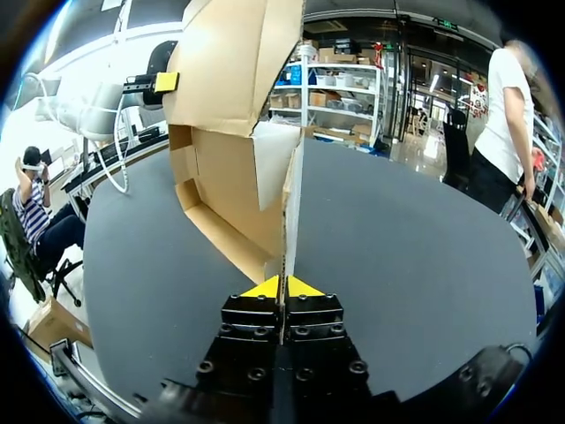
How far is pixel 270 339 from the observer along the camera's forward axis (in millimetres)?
63

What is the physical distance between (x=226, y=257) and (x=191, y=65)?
19.6cm

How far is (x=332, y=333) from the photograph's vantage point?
2.51 inches

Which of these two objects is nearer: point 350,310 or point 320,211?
point 350,310

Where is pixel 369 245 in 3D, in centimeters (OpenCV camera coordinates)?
(10.2, 3.9, 20.6)

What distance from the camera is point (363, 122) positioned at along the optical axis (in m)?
2.35

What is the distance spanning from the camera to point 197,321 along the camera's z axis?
130 mm

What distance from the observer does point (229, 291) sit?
160mm

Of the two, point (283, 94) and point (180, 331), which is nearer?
point (180, 331)

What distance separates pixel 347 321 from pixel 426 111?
5765 mm

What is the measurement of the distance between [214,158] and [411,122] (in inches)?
224.76

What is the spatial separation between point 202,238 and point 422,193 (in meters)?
0.41

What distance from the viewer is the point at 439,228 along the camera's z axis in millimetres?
221

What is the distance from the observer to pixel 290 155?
0.09 metres

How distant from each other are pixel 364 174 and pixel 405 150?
3.75 m

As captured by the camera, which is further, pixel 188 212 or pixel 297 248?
pixel 188 212

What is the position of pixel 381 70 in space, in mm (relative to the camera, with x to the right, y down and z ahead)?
(1239, -1811, 1603)

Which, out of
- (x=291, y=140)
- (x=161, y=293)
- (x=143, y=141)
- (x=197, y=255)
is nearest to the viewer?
(x=291, y=140)

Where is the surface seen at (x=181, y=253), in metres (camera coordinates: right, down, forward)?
(-0.124, 0.050, 0.195)

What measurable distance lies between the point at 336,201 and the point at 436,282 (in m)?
0.19

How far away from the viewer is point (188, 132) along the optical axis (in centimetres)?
21.9

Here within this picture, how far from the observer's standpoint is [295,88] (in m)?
2.63

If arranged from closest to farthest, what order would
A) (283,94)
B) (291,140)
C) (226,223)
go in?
(291,140)
(226,223)
(283,94)
